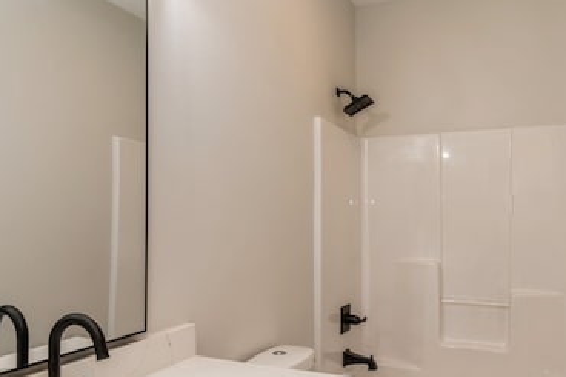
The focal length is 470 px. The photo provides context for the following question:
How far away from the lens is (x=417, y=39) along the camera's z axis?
2.97 m

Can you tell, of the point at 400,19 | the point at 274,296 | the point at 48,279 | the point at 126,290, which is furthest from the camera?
the point at 400,19

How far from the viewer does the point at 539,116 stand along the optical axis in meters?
2.64

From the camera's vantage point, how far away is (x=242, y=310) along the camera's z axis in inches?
67.3

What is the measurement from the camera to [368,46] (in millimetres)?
3103

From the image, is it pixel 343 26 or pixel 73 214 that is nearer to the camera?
pixel 73 214

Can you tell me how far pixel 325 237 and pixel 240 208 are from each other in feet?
2.45

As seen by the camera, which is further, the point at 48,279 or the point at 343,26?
the point at 343,26

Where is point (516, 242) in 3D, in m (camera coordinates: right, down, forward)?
(1.33, 0.31, 2.61)

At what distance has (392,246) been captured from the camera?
114 inches

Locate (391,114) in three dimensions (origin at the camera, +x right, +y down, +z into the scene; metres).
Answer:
(0.69, -0.46, 3.01)

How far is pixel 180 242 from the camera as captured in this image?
1.44m

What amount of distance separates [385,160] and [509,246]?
2.93 feet

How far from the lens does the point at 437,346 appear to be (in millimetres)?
2681

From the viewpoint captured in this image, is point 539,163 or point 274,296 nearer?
point 274,296

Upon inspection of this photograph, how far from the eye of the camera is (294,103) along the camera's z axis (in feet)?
7.24

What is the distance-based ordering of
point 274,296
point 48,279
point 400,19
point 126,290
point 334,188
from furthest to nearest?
point 400,19 → point 334,188 → point 274,296 → point 126,290 → point 48,279

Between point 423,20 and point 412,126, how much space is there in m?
0.65

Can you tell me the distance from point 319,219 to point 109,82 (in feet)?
4.34

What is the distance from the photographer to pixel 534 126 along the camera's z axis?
2.63 m

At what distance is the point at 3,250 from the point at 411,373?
241 centimetres

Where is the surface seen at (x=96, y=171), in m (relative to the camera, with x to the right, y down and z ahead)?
(-0.46, -0.04, 1.18)

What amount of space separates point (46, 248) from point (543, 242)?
8.17ft
